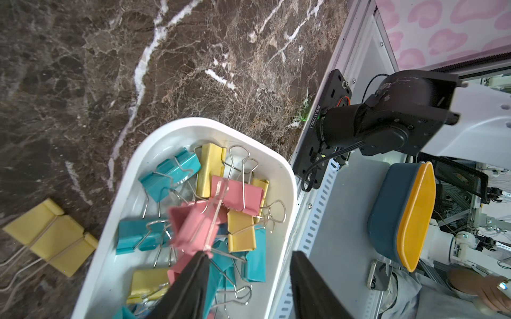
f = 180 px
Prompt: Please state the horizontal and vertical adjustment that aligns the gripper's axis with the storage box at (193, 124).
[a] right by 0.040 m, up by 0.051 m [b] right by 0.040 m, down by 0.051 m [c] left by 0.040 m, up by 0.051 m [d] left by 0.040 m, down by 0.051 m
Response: c

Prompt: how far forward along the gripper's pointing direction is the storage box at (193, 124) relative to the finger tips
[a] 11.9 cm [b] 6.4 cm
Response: b

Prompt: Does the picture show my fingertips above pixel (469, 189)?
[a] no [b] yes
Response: a

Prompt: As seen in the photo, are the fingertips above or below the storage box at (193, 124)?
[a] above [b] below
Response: b

